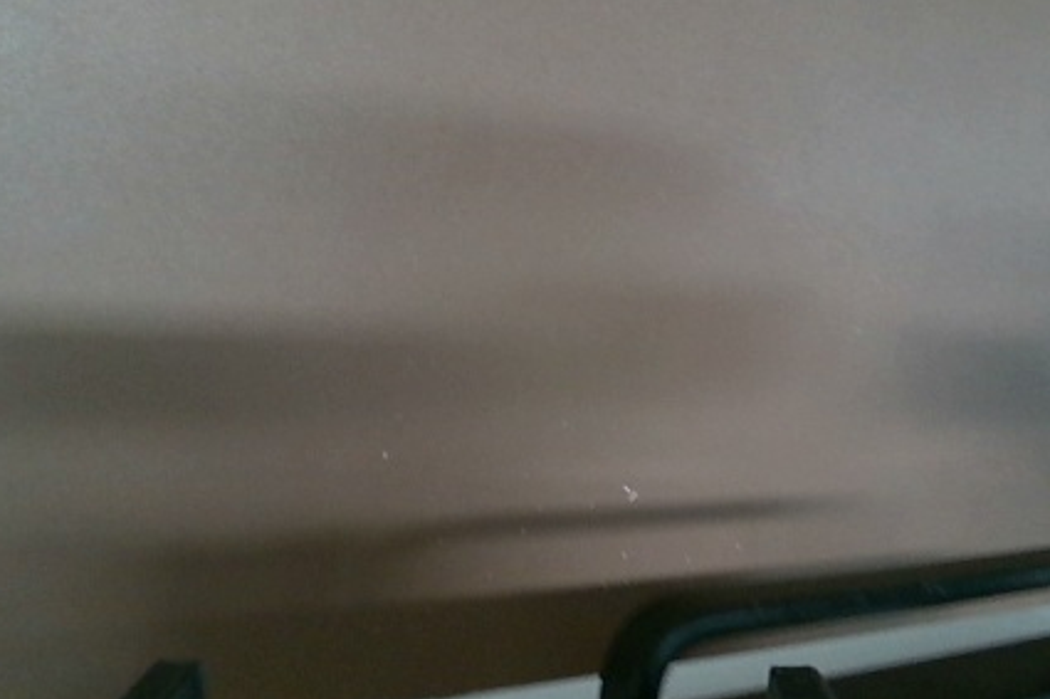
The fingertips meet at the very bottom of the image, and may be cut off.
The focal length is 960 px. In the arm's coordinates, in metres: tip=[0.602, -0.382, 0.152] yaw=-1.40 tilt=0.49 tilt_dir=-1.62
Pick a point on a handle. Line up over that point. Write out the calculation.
Handle: pixel (665, 631)
Spot straight below the gripper: (282, 439)
Gap right in the picture ≈ 0.045 m
Gap up in the picture ≈ -0.009 m
Picture right, in the arm's axes = (cos(yaw), sin(yaw)) = (cos(-1.40), sin(-1.40)) = (0.170, -0.985)
Picture up, in the arm's axes = (-sin(yaw), cos(yaw)) = (0.985, 0.170)
Move = gap right × picture right + gap up × picture up = 0.045 × (0.170, -0.985) + (-0.009) × (0.985, 0.170) = (-0.001, -0.046) m
New position = tip + move = (0.602, -0.382) + (-0.001, -0.046) = (0.601, -0.428) m
Distance to move = √((-0.001)² + (-0.046)²) = 0.046 m
Lined up to begin with (within 0.02 m)? 0.046 ≥ 0.02, so no
